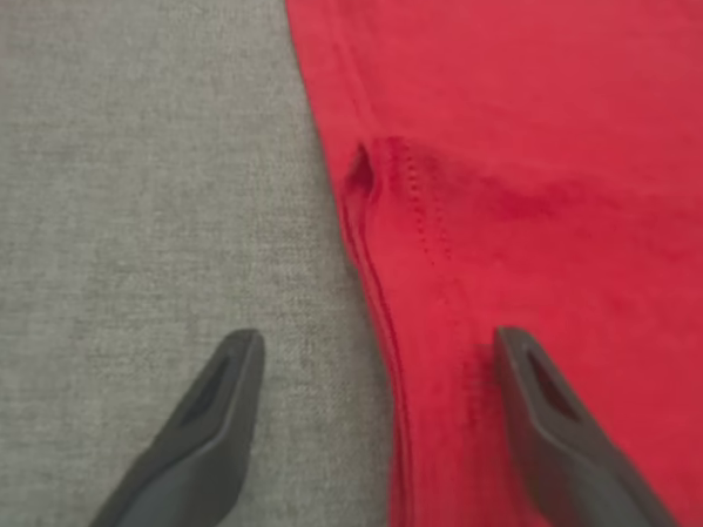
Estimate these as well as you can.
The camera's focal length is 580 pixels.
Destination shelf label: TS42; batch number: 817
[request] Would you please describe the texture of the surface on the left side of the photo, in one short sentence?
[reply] It has a fine woven texture, like a plain grey fabric.
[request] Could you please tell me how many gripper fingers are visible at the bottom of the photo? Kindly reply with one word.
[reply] Two
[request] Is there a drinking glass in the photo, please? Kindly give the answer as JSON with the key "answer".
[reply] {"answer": "no"}
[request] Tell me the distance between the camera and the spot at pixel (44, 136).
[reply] About 145 mm
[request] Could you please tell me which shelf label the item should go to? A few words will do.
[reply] Shelf label TS42
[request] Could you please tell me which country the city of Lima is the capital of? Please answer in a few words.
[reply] It is Peru
